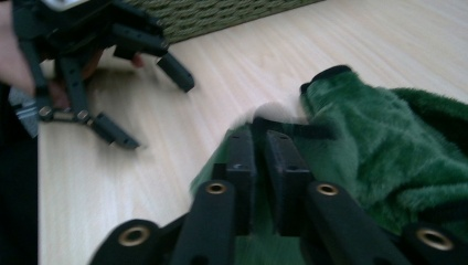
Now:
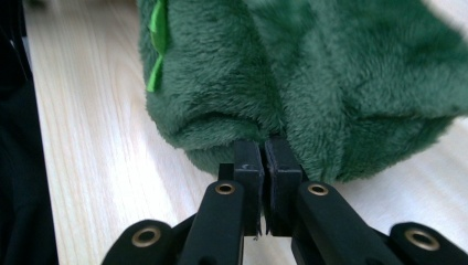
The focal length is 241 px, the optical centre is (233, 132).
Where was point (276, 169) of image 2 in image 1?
on the gripper
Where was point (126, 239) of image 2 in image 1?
on the gripper
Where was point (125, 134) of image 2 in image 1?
hidden
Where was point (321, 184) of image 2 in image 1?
on the gripper
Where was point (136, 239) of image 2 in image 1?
on the gripper
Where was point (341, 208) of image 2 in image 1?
on the gripper
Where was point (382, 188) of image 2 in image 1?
out of view
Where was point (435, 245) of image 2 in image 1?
on the gripper
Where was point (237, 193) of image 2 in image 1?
on the gripper
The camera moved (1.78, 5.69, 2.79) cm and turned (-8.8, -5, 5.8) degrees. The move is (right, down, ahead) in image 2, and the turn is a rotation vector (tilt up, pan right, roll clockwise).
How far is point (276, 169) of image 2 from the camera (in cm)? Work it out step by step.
In image 1: it moves with the camera, so can't triangulate
Estimated depth ~ 7.2 cm
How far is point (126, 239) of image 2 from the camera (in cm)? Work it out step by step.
In image 1: it moves with the camera, so can't triangulate
Estimated depth ~ 5.4 cm
